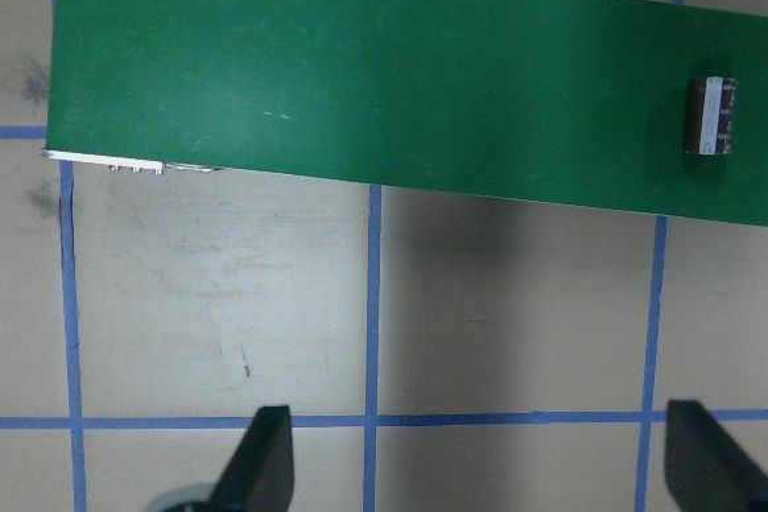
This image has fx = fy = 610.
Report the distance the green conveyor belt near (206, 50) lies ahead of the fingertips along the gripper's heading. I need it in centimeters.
26.3
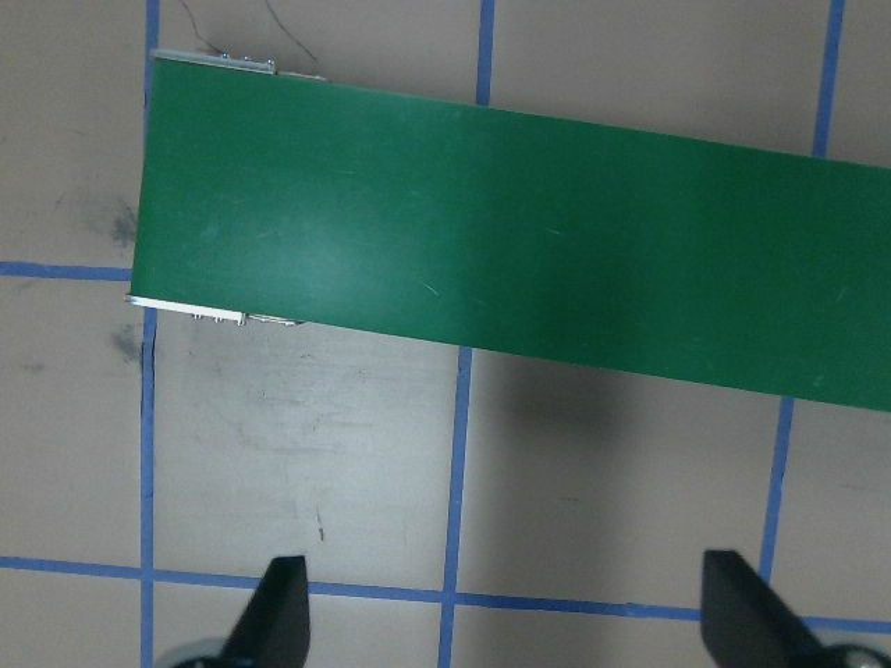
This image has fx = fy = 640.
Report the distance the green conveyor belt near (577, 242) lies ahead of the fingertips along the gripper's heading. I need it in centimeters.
25.8
